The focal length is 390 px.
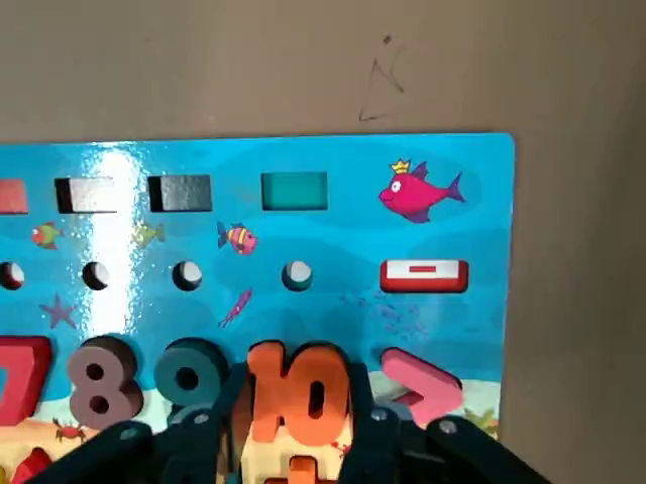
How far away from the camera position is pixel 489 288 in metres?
0.15

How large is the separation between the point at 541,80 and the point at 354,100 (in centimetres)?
6.7

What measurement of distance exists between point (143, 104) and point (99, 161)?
1.10 inches

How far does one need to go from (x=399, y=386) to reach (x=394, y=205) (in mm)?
72

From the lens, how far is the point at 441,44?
139 millimetres

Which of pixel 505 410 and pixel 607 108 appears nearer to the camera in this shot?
pixel 607 108

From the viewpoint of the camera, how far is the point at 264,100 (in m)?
0.15

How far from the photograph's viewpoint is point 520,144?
14.3 cm

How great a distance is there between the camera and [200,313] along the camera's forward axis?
6.14 inches

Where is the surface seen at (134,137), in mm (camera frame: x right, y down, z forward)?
(-74, -41, 151)

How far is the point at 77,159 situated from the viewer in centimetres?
15.0

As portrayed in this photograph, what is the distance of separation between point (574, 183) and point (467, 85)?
0.05m

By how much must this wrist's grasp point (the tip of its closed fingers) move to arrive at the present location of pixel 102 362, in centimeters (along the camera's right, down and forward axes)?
(-8.1, -0.7, 0.1)

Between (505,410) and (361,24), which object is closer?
(361,24)

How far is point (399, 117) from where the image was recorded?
0.472ft

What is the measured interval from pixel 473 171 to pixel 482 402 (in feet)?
0.30

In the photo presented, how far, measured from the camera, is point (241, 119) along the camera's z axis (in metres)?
0.15

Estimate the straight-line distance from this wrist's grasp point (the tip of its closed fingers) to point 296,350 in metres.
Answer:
0.01

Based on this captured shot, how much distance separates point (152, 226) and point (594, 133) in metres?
0.17

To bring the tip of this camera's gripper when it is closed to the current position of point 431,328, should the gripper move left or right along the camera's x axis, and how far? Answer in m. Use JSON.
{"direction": "right", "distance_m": 0.050}

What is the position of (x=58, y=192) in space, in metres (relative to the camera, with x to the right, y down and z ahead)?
(-0.105, -0.020, 0.153)

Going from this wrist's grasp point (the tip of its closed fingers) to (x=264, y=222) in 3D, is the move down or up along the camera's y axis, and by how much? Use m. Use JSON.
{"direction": "up", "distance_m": 0.063}

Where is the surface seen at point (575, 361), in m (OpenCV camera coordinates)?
(0.100, 0.047, 0.155)

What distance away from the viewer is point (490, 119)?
142 mm
